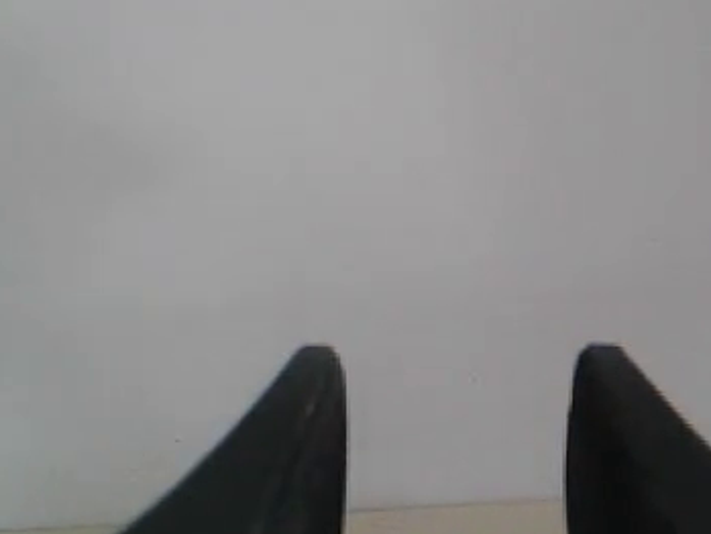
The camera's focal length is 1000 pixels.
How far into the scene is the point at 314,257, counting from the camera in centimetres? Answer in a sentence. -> It's about 72.3 cm away.
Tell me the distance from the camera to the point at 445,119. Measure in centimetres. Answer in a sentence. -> I'd say 67.5 cm.
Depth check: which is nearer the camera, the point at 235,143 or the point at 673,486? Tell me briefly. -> Should be the point at 673,486.
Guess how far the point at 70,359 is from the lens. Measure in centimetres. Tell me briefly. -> Roughly 77.1 cm.
